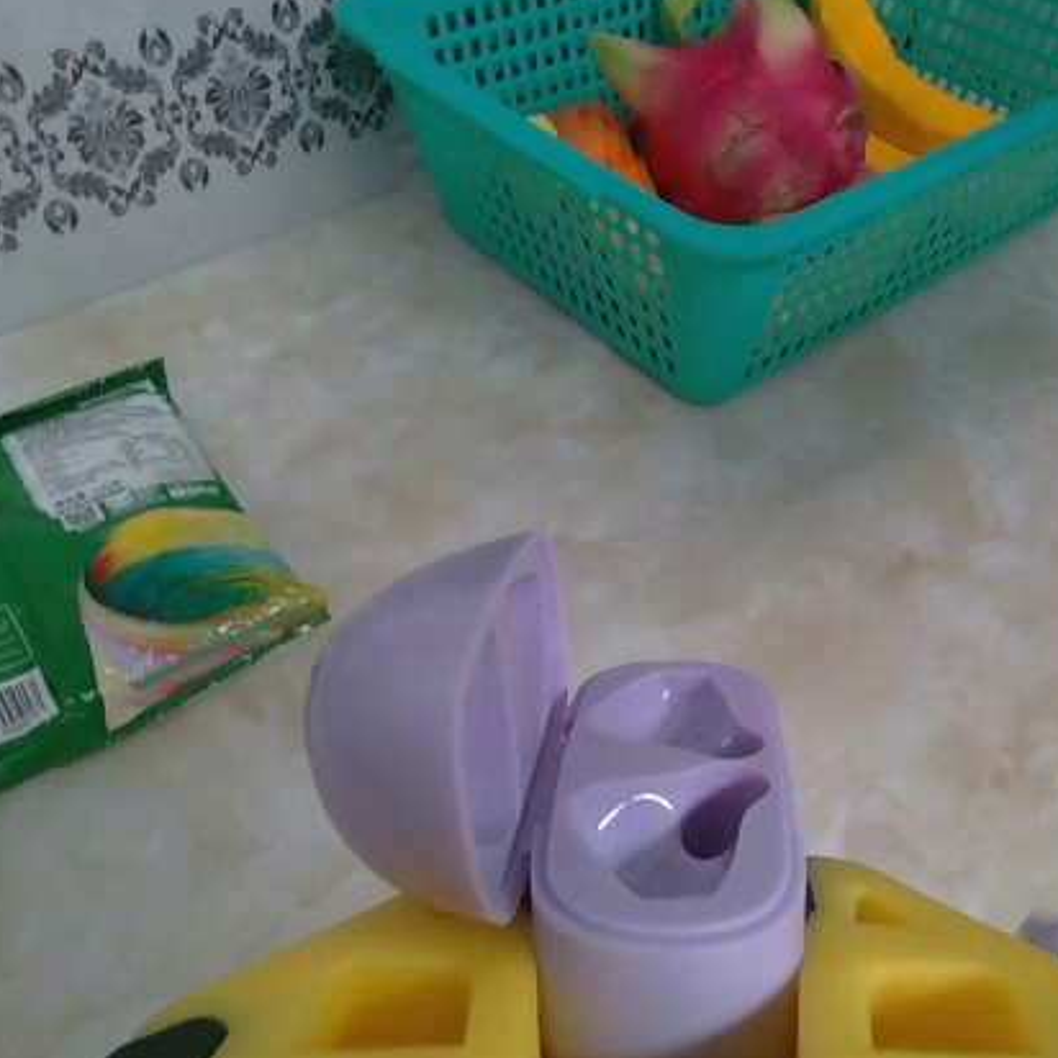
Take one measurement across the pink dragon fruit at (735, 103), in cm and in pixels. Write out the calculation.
Actual size ~ 8.9 cm
Opposite edges: (644, 147), (827, 59)
Apparent size = sqrt((827 - 644)**2 + (147 - 59)**2) = 203 px
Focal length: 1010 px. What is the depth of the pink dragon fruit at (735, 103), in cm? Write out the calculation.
Distance = focal length * actual size / apparent size = 1010 * 8.9 / 203 = 44.3 cm
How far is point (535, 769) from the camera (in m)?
0.086
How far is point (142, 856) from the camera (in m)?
0.285
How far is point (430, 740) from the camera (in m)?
0.066
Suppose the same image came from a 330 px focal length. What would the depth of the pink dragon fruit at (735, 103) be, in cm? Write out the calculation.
Distance = focal length * actual size / apparent size = 330 * 8.9 / 203 = 14.5 cm
